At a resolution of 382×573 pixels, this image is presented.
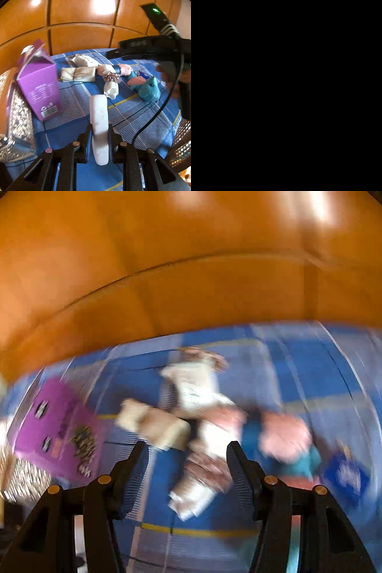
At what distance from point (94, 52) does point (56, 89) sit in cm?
38.2

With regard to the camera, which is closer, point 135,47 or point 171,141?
point 135,47

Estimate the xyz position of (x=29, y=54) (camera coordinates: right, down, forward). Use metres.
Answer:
(-0.094, -0.060, 0.093)

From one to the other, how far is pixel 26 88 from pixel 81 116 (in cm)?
12.8

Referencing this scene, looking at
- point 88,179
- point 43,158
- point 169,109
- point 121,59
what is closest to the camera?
point 43,158

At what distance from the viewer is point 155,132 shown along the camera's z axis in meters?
0.177

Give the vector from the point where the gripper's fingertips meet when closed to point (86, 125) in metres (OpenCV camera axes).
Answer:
(-0.025, 0.017, 0.050)

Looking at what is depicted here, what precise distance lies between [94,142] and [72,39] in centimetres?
48.2

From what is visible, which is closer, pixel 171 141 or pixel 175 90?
pixel 175 90

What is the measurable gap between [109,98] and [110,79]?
52 mm

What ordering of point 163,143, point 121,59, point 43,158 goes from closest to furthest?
point 43,158 < point 163,143 < point 121,59

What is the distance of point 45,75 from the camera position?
10.8 centimetres

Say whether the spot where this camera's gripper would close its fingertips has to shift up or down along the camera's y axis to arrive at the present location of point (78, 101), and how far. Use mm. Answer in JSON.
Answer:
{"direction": "up", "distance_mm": 30}

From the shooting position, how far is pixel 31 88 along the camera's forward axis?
104 millimetres

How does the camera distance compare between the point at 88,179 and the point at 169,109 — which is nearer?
the point at 88,179

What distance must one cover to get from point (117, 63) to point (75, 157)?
1.322ft

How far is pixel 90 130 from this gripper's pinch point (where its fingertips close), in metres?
0.032

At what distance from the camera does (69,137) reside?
15.4 centimetres

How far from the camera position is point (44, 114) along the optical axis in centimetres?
15.2

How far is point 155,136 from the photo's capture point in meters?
0.169

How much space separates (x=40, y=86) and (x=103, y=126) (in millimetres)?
103

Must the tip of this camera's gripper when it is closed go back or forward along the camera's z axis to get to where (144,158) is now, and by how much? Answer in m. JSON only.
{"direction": "back", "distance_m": 0.075}

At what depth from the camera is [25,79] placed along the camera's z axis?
0.294ft

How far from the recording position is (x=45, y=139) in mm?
141

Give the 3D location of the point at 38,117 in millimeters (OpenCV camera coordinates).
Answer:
(-110, 39, 145)

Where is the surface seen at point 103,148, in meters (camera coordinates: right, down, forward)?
(0.010, 0.069, 0.103)

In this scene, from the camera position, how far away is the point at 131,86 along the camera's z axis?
0.274m
